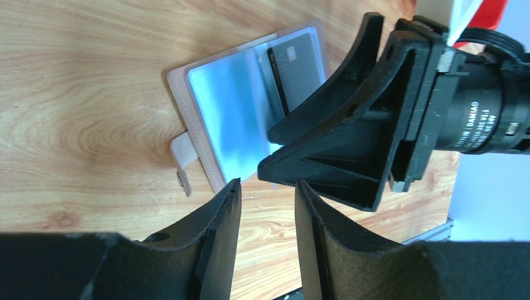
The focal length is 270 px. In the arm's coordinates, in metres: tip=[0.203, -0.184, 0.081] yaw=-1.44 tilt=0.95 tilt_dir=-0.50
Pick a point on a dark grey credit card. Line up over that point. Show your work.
Dark grey credit card: at (291, 55)
Spot straight below the gripper: (204, 161)
Error right in the picture: about 0.077 m
Error up in the picture: about 0.085 m
Picture right, in the arm's axes = (cos(yaw), sin(yaw)) = (cos(-1.44), sin(-1.44)) = (0.130, -0.991)
Picture up, in the arm's axes = (-sin(yaw), cos(yaw)) = (0.991, 0.130)
Move = error right * picture right + error up * picture up = 0.077 * (0.130, -0.991) + 0.085 * (0.991, 0.130) = (0.094, -0.065) m
Goal = tip + move = (0.203, -0.184) + (0.094, -0.065) = (0.297, -0.249) m
Length of the move = sqrt(0.094^2 + (-0.065)^2) = 0.114 m
Lined up already (within 0.02 m)? 0.114 >= 0.02, so no
